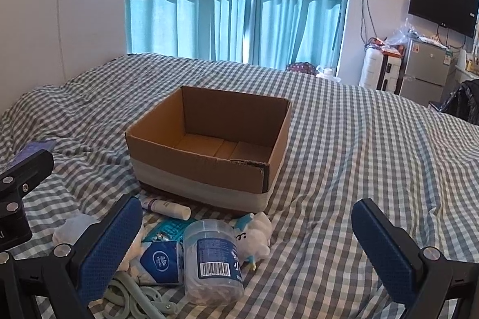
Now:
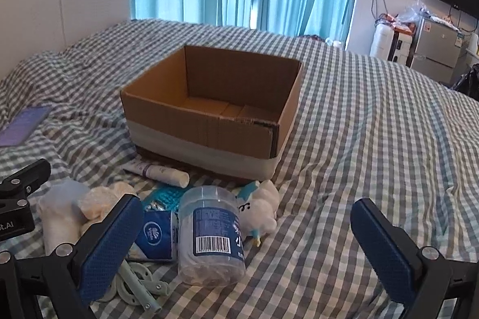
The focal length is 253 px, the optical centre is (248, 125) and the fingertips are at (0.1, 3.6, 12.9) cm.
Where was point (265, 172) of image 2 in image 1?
[258, 205]
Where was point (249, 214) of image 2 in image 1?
[245, 243]
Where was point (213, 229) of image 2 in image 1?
[214, 256]
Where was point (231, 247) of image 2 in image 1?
[230, 271]
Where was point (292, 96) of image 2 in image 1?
[282, 133]
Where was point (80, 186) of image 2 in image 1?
[89, 219]
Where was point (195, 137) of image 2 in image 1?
[194, 176]
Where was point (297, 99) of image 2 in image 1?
[287, 134]
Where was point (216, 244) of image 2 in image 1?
[217, 269]
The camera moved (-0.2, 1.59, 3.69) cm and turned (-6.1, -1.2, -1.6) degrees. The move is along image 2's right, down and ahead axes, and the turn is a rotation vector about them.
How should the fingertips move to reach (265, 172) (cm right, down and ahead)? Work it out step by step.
Same point in image 1: (258, 205)
Lens distortion: small
With the camera's turn undone = (258, 205) rotated by (6.1, 1.2, 1.6) degrees = (261, 177)
Disparity in y = 177 - 172 = 5 px, too small to triangulate
Depth ≈ 30.4 cm
Right of the camera ≈ 2.1 cm
Down from the camera ≈ 5.8 cm
Offset = (right, down, depth) - fingertips = (2.1, 5.8, 30.4) - (0.1, 3.6, 12.9) = (2.0, 2.2, 17.5) cm
Between the fingers? no
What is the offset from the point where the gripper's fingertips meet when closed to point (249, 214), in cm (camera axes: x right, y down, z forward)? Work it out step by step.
Same point in image 1: (245, 243)
Lens distortion: small
With the camera's turn undone = (245, 243) rotated by (6.1, 1.2, 1.6) degrees = (248, 212)
Disparity in y = 212 - 214 = -2 px, too small to triangulate
Depth ≈ 25.0 cm
Right of the camera ≈ 0.1 cm
Down from the camera ≈ 9.3 cm
Offset = (right, down, depth) - fingertips = (0.1, 9.3, 25.0) - (0.1, 3.6, 12.9) = (0.0, 5.7, 12.1) cm
Between the fingers? no
